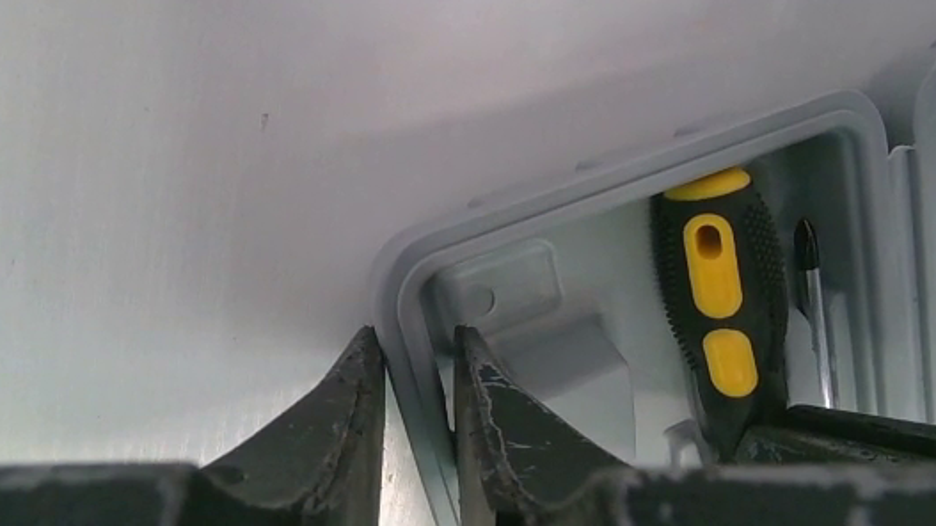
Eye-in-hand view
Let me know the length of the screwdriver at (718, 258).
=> The real-world length of the screwdriver at (718, 258) comes to approximately 5.7 centimetres.
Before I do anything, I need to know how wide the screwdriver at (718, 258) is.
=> For the screwdriver at (718, 258), the width is 2.6 centimetres.
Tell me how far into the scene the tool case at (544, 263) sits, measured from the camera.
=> Measured from the camera, the tool case at (544, 263) is 15.4 centimetres away.
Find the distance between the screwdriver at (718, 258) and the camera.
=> Relative to the camera, the screwdriver at (718, 258) sits at a depth of 15.1 centimetres.
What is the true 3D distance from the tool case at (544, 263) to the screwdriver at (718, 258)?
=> The 3D distance between the tool case at (544, 263) and the screwdriver at (718, 258) comes to 3.8 centimetres.
